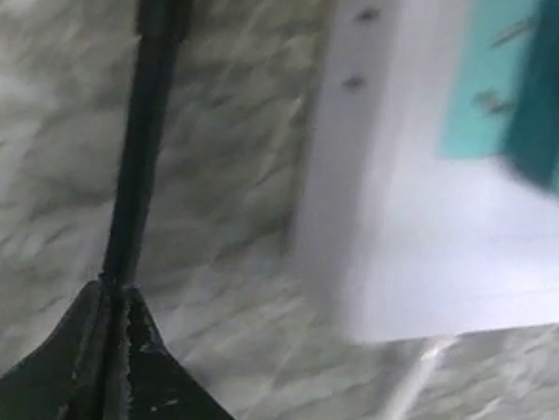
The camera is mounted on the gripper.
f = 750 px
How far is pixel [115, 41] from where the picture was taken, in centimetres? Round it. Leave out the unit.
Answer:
14
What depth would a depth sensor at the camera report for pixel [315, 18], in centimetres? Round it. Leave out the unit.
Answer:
16
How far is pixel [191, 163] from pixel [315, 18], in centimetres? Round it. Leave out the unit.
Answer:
4
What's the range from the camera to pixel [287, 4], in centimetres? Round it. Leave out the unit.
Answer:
16
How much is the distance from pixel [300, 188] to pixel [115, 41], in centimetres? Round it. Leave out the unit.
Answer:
5
